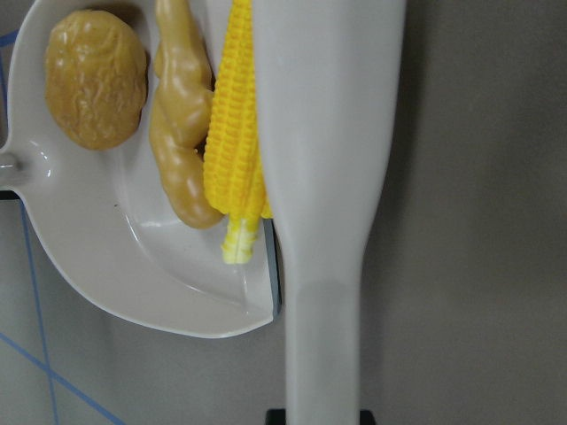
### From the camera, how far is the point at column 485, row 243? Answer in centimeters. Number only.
17.7

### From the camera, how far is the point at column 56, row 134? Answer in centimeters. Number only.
30.2

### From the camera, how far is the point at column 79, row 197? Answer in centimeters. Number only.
31.2

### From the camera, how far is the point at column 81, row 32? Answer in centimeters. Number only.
25.2

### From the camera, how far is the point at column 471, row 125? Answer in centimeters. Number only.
17.2

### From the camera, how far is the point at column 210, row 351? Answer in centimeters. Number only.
30.9

